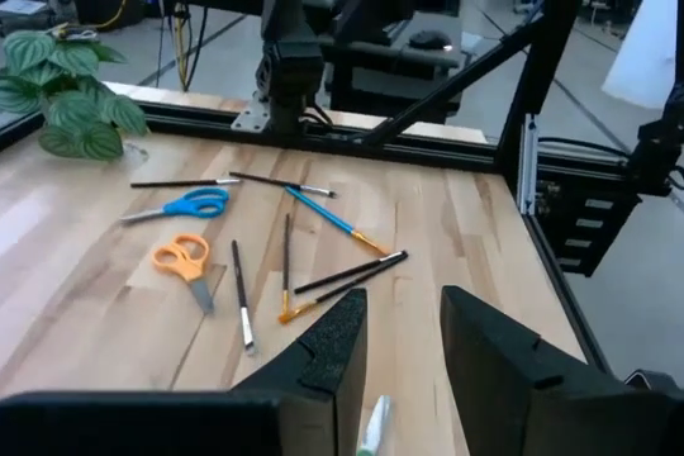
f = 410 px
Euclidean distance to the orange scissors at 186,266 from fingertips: 14 in
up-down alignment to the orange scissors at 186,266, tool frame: down by 5 in
